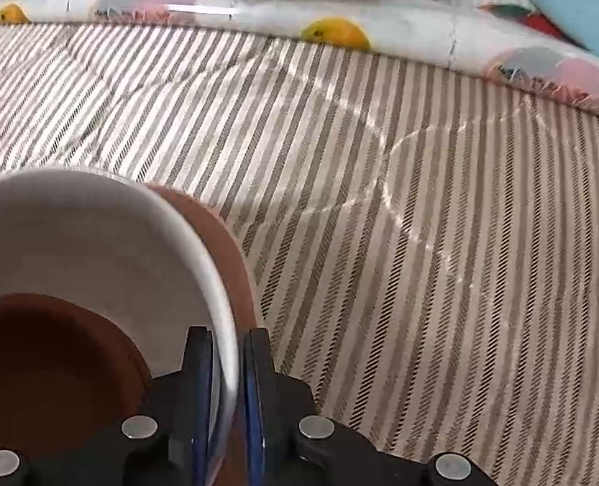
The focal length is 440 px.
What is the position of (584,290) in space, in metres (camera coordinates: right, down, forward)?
(0.134, 0.022, 0.175)

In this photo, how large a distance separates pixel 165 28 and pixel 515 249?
0.775 feet

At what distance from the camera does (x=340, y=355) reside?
0.168 m

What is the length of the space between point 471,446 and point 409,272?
7.6 centimetres

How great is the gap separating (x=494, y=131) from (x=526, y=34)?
63 mm

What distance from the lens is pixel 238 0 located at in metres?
0.223

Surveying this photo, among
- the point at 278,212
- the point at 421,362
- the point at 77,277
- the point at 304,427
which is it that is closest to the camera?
the point at 304,427

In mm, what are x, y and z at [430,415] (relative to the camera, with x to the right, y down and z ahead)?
(52, 66, 157)

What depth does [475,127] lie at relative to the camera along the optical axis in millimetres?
210

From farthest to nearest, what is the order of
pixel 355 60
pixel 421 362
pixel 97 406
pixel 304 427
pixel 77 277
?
1. pixel 355 60
2. pixel 421 362
3. pixel 77 277
4. pixel 97 406
5. pixel 304 427

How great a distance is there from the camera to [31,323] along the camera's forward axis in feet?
0.366

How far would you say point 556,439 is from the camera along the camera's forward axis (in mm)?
150

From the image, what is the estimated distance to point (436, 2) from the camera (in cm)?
23.0

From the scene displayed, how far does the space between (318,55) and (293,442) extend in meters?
0.211

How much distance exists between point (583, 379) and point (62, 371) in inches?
7.94

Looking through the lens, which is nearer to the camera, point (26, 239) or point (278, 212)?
point (26, 239)

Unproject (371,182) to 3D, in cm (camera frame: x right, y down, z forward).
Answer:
(3.3, -2.7, 19.9)

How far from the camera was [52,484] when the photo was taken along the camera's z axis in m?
0.061

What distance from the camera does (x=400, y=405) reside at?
6.27 inches

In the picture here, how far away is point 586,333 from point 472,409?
6.7 centimetres

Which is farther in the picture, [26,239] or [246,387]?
[26,239]

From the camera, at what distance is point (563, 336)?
0.547 ft

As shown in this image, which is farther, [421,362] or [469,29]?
[469,29]
